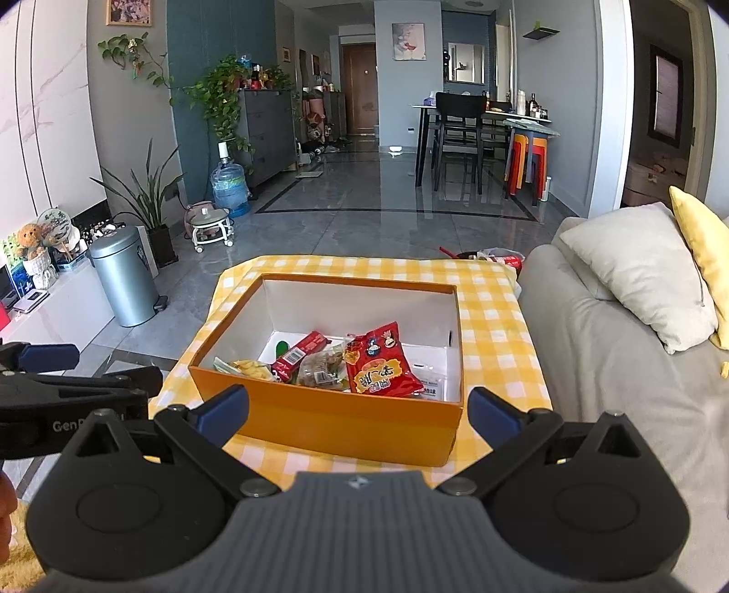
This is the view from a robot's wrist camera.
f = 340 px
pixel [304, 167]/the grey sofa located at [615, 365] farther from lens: pixel [304, 167]
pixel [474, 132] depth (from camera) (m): 2.84
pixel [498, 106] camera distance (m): 2.83
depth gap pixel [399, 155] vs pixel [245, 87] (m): 1.82
